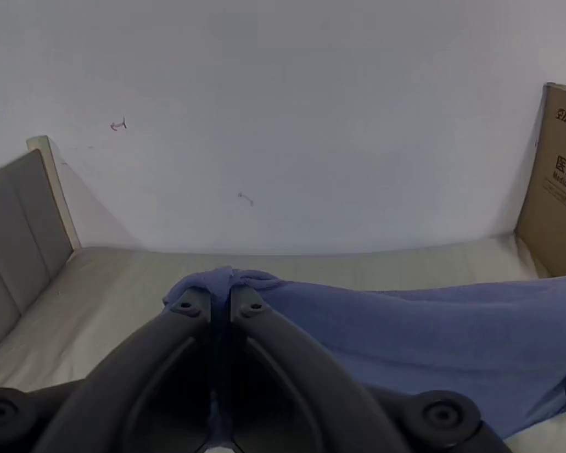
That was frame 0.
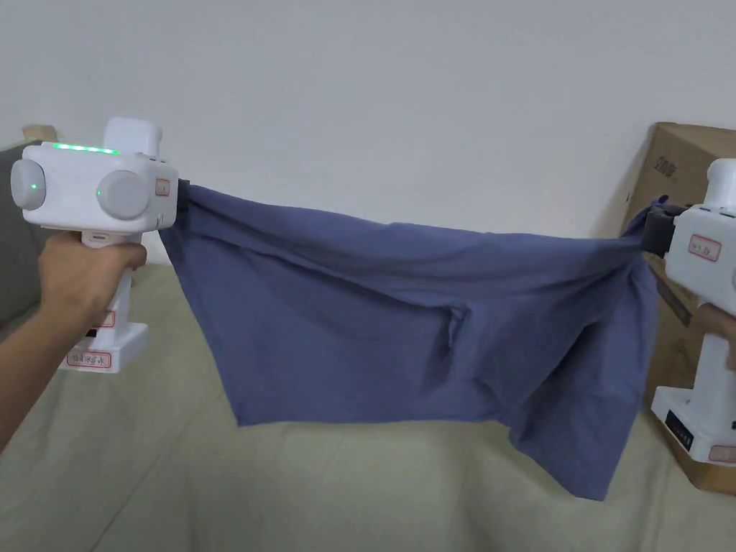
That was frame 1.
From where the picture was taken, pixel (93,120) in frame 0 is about 0.694 meters away.
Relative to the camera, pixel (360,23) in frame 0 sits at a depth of 0.597 meters.
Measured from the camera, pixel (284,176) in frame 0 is 0.801 meters away.
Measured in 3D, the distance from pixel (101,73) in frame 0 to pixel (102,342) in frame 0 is 0.664 meters.
